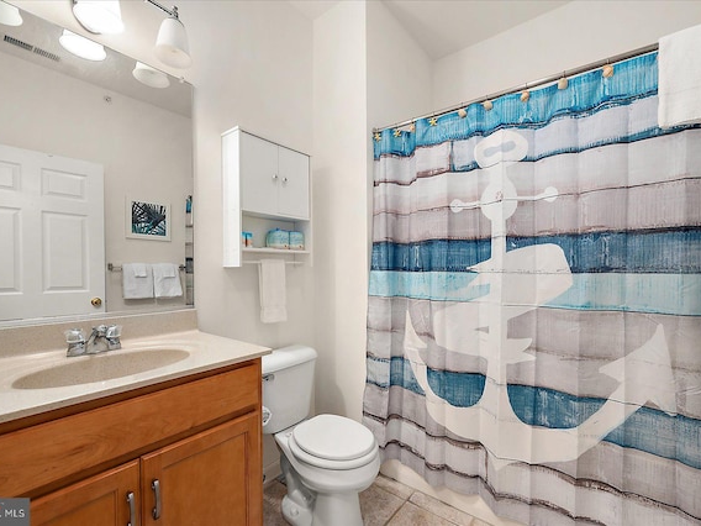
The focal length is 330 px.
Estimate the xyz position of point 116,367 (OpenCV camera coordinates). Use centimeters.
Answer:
(-81, 36, 109)

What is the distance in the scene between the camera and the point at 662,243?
1179 millimetres

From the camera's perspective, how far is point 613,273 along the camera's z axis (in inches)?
49.6

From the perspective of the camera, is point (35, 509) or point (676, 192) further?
point (676, 192)

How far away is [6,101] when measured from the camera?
1004 millimetres

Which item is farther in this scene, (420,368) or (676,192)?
(420,368)

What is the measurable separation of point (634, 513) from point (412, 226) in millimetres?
1401

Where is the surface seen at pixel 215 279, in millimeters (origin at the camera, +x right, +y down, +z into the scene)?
(-649, 79, 1535)

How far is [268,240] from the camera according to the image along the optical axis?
1.73m

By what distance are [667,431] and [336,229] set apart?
163 centimetres

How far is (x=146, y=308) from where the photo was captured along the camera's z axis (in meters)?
1.31

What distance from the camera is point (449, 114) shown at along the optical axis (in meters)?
1.64

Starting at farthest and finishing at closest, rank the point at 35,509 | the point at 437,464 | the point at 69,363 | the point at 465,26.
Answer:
the point at 465,26
the point at 437,464
the point at 69,363
the point at 35,509

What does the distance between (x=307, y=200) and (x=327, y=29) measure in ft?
3.63

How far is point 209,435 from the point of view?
3.26 ft

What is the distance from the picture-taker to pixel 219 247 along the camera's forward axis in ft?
5.09

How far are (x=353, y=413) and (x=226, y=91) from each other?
1.87m

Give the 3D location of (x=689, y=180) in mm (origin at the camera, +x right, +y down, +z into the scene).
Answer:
(1133, -275, 1133)

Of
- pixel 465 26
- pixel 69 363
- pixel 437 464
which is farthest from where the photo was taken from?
pixel 465 26

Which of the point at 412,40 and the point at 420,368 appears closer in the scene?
the point at 420,368

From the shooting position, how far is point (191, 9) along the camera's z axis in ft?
4.76

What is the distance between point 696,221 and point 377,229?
122 cm

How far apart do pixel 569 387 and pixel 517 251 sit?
57 centimetres
